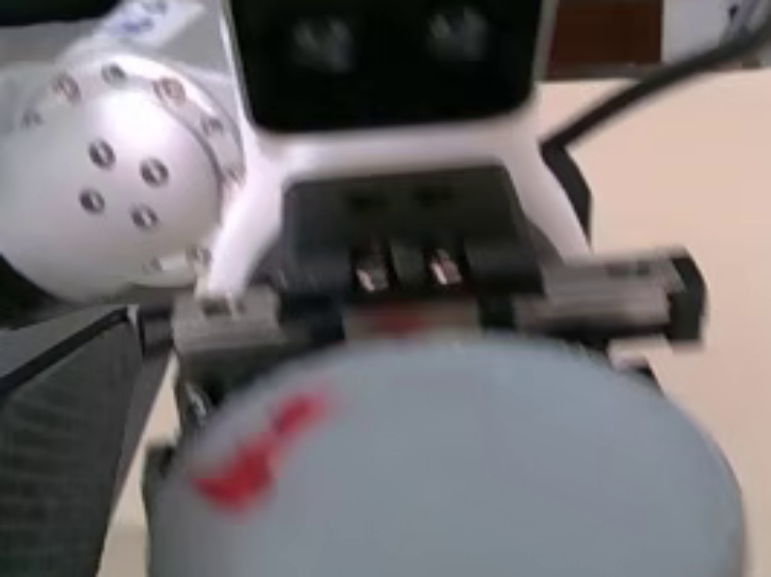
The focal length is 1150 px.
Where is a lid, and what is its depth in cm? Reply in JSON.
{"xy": [439, 491], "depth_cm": 8.9}
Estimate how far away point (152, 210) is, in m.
0.25
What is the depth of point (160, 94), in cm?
24.2
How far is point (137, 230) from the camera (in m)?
0.25
